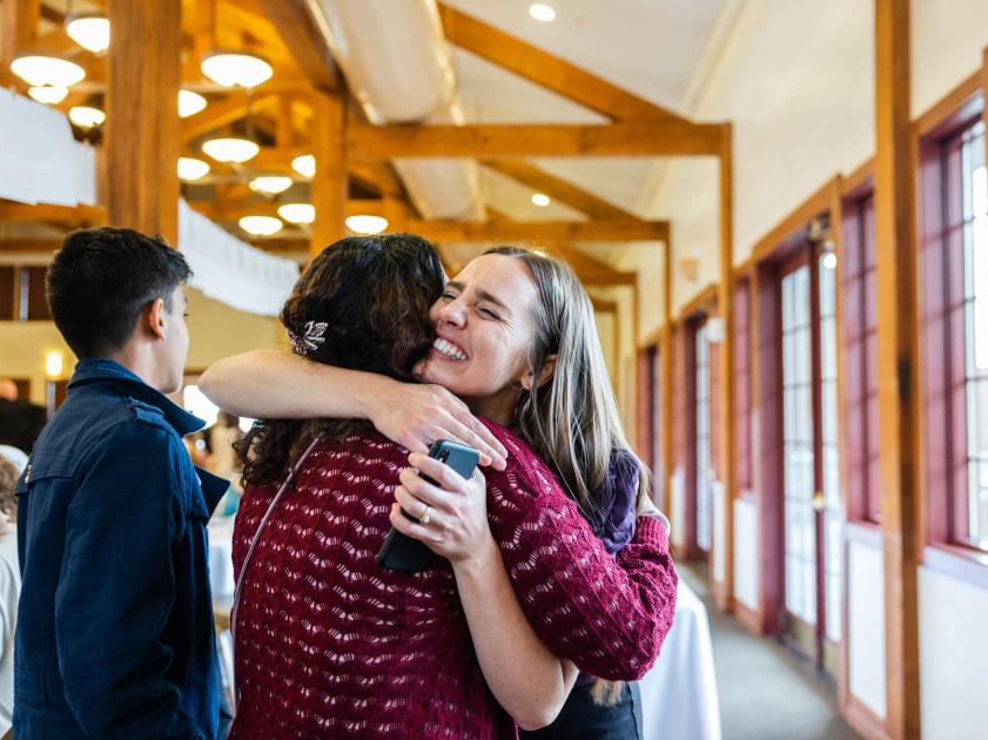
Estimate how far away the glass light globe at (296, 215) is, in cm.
820.3
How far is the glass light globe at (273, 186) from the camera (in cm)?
748.4
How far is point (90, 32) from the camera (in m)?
4.762
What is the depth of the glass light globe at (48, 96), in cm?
639.1
